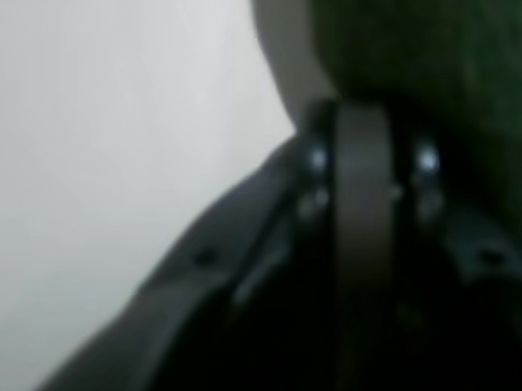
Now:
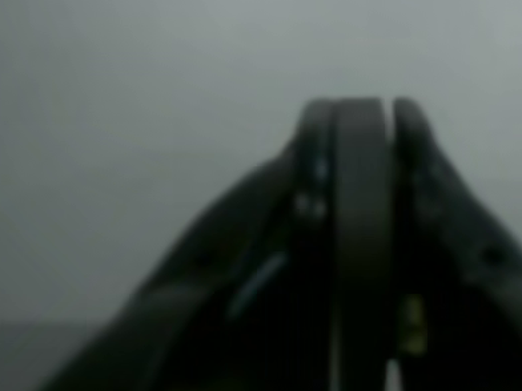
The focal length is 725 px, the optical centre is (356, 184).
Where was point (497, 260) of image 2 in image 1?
on the gripper
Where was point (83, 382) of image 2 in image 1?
on the gripper
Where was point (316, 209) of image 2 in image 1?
on the gripper
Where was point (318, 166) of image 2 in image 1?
on the gripper
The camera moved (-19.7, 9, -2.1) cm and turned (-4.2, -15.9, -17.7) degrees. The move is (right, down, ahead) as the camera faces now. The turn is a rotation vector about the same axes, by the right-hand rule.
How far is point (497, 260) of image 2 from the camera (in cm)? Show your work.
In image 1: it moves with the camera, so can't triangulate
Estimated depth: about 8.5 cm
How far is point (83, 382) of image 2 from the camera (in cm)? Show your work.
In image 1: it moves with the camera, so can't triangulate
Estimated depth: about 6.7 cm
